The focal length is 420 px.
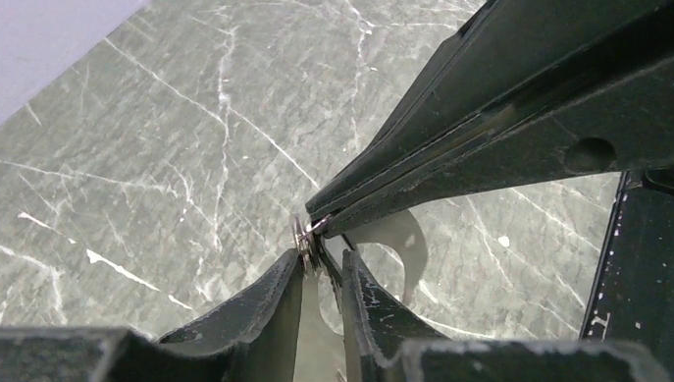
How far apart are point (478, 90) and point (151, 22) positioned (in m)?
0.682

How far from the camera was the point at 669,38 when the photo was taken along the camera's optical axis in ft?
0.228

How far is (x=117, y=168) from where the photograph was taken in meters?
0.479

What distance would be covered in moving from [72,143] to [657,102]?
58.4 centimetres

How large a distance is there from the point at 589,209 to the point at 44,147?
0.602 metres

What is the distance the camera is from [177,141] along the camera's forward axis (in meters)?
0.490

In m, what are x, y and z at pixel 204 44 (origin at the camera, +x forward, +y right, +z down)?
(0.596, -0.184, -0.203)

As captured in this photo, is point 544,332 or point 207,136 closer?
point 544,332

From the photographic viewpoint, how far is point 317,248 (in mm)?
139

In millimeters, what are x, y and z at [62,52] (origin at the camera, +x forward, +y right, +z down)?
(607, -391, -197)

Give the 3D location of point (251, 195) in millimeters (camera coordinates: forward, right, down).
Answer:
(428, -86, 5)

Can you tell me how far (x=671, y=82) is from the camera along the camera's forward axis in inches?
2.72

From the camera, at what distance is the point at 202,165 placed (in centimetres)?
46.2

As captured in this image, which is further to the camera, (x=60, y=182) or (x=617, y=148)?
(x=60, y=182)

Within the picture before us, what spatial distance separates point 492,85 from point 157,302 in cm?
36.4

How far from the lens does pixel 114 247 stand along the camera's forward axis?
1.361 ft

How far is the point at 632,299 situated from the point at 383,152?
1.006 feet

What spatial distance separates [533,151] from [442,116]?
2.1cm

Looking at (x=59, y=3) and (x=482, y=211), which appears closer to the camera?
(x=482, y=211)

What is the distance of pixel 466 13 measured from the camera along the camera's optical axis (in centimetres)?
54.9

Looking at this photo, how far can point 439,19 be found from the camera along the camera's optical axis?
0.550m

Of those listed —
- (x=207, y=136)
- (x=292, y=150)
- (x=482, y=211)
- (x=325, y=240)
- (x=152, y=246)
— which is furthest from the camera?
(x=207, y=136)

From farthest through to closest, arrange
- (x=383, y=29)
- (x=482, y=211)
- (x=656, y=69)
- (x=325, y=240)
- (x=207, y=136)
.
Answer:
(x=383, y=29) → (x=207, y=136) → (x=482, y=211) → (x=325, y=240) → (x=656, y=69)
